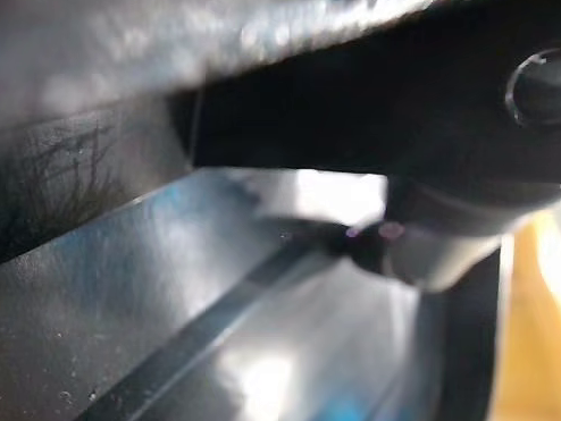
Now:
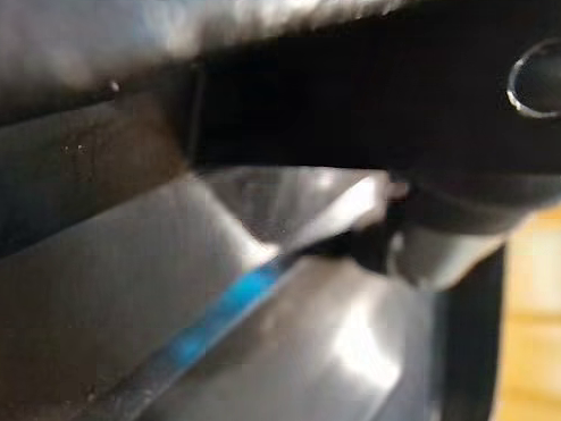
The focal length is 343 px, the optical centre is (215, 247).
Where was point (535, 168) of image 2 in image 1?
on the gripper
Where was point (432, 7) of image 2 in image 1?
on the gripper
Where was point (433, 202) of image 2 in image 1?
on the gripper
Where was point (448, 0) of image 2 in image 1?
on the gripper
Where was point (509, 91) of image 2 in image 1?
on the gripper
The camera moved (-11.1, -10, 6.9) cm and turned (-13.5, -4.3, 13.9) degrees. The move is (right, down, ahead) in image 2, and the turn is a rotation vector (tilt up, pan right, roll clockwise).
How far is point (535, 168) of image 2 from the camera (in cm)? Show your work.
In image 1: it moves with the camera, so can't triangulate
Estimated depth ≈ 5.2 cm
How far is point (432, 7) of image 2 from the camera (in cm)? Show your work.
In image 1: it moves with the camera, so can't triangulate
Estimated depth ≈ 5.1 cm
